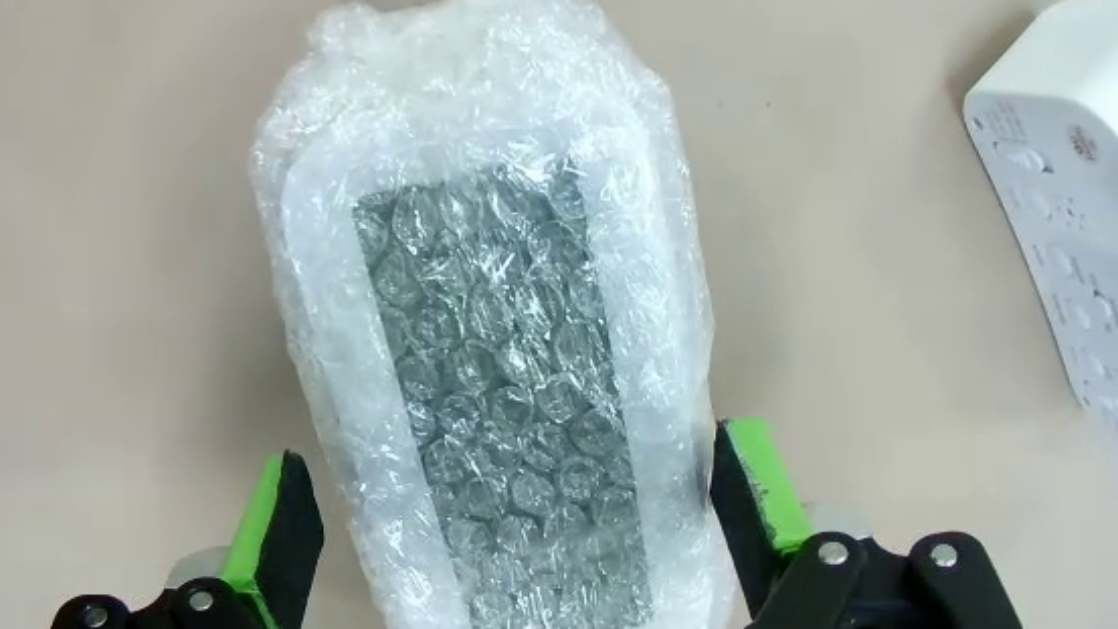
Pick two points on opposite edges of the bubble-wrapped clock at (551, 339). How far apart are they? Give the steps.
Real size ≈ 8.1 cm
Endpoints: (305, 391), (709, 307)
Size in pixels = √((709 - 305)² + (391 - 307)²) = 413 px
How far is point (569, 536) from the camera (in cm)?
14.2
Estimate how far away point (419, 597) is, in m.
0.15
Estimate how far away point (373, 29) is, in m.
0.13
